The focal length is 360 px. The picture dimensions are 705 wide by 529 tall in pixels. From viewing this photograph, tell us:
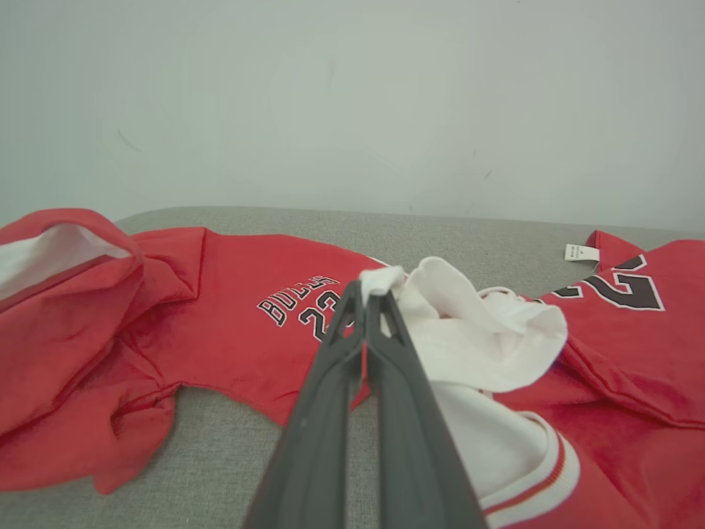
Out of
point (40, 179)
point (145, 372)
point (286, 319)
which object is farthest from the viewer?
point (40, 179)

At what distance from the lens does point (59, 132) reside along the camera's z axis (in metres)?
0.52

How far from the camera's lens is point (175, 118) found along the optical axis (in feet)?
1.69

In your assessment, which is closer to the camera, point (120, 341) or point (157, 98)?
point (120, 341)

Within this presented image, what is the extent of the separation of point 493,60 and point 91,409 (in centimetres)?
56.0

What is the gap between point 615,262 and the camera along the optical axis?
0.33 meters

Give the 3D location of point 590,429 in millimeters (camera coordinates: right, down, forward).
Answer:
(126, 88, 189)

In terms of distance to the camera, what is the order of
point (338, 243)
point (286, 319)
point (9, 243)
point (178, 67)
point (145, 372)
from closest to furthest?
1. point (9, 243)
2. point (145, 372)
3. point (286, 319)
4. point (338, 243)
5. point (178, 67)

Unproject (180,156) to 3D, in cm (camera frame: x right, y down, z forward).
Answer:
(-26.3, -16.4, 54.6)

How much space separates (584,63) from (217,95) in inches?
20.29

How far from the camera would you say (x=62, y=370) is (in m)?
0.17

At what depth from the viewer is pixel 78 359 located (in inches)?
6.80

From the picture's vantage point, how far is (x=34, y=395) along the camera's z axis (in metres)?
0.16

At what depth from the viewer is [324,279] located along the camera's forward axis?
0.27 metres

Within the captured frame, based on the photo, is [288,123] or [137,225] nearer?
[137,225]

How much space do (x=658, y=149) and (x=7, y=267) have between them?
780mm

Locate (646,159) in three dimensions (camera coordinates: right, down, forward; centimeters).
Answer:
(47.6, -17.1, 55.9)

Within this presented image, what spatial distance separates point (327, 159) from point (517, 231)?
296 millimetres

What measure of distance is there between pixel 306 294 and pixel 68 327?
0.437ft

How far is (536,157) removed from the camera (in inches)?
21.94

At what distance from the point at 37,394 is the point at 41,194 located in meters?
0.58

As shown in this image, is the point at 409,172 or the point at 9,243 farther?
the point at 409,172

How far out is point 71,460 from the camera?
15.4 cm
